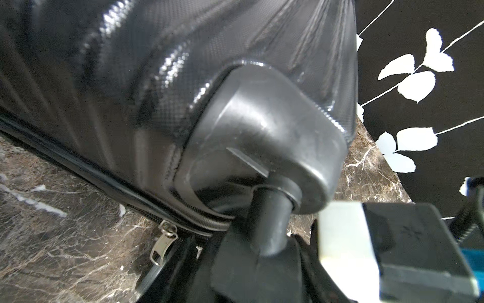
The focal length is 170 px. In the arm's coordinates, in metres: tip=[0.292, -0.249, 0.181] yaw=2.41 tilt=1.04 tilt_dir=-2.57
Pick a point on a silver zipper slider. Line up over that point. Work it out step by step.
Silver zipper slider: at (160, 243)
Where the gripper would land: (187, 247)
Error right in the image ≈ -0.035 m
Error up in the image ≈ 0.003 m
Image right, in the arm's axes = (cos(yaw), sin(yaw)) = (cos(2.41), sin(2.41)) = (-0.744, 0.668)
Image up, in the arm's axes = (-sin(yaw), cos(yaw)) = (-0.668, -0.744)
Move = error right * image right + error up * image up = -0.035 * (-0.744, 0.668) + 0.003 * (-0.668, -0.744) = (0.024, -0.026) m
Goal = tip + move = (0.292, -0.249) + (0.024, -0.026) = (0.316, -0.275) m
Length of the move = sqrt(0.024^2 + (-0.026)^2) = 0.035 m
Lined up before moving (within 0.02 m)? 0.035 >= 0.02, so no
